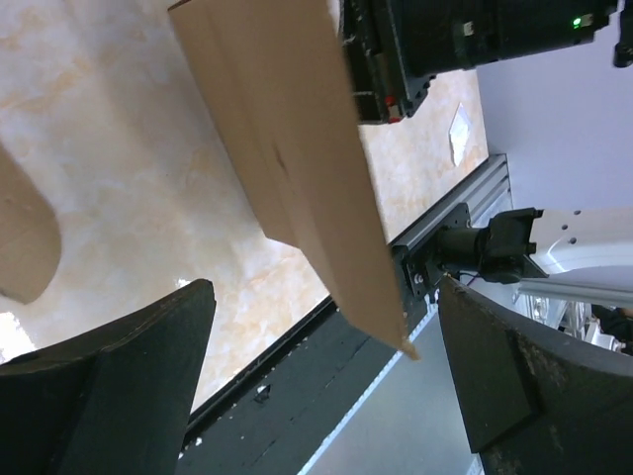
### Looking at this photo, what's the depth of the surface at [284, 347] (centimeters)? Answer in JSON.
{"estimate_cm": 37.7}

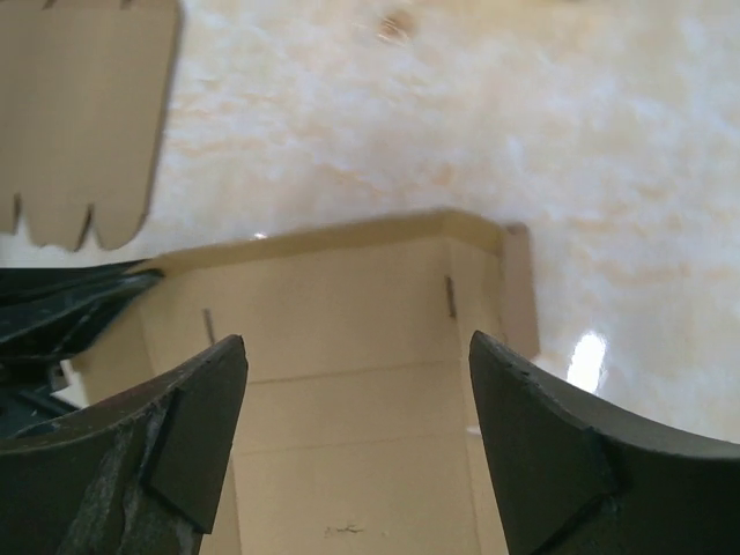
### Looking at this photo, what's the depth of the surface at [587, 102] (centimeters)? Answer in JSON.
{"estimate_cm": 31.1}

